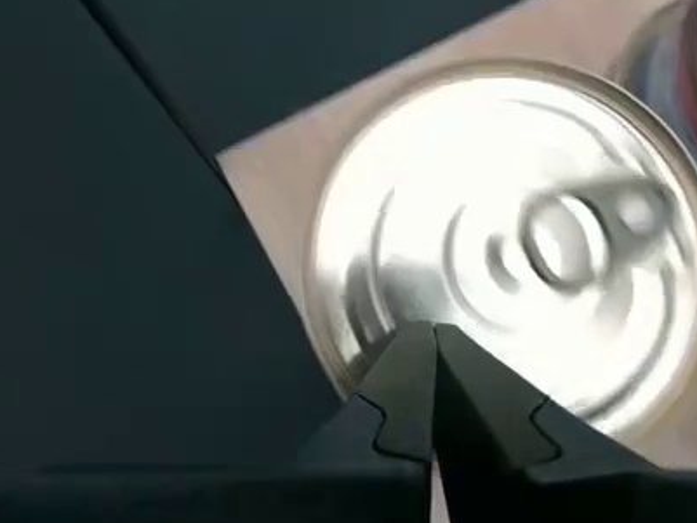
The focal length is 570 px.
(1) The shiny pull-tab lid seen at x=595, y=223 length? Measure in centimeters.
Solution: 3.1 cm
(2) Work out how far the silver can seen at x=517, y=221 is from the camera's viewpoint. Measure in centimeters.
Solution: 11.1 cm
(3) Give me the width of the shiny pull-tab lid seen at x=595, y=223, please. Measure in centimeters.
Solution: 1.9 cm
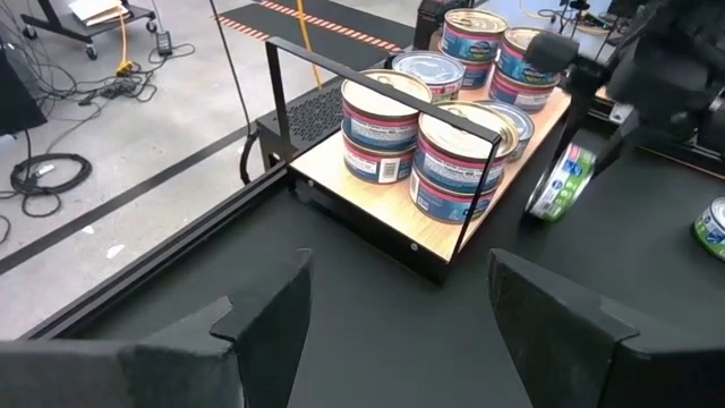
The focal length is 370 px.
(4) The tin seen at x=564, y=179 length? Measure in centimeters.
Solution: 8.1 cm
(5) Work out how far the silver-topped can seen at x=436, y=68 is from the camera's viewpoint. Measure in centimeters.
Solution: 43.7 cm
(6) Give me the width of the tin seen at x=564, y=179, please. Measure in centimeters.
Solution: 3.8 cm
